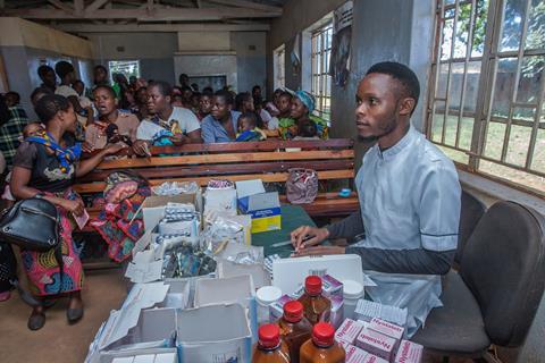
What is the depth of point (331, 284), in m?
0.901
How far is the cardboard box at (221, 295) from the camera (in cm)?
89.1
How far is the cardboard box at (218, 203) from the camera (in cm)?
171.0
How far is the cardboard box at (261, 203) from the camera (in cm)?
169.9
